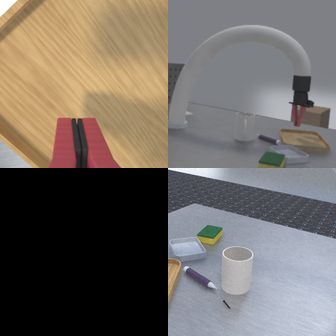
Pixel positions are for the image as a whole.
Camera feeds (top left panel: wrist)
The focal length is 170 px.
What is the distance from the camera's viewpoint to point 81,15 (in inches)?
4.48

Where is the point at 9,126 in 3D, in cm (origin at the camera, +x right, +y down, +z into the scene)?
(-6.4, 3.6, 14.2)

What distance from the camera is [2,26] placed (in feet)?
0.332

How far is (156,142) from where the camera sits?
0.543ft

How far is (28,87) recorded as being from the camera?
130 mm

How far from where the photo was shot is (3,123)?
0.454 ft

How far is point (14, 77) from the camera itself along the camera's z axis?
125 millimetres

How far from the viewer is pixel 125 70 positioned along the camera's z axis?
13.4cm

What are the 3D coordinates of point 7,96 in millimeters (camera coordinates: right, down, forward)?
(-62, 10, 131)

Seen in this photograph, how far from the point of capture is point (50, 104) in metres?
0.139

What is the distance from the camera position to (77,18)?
0.114 meters
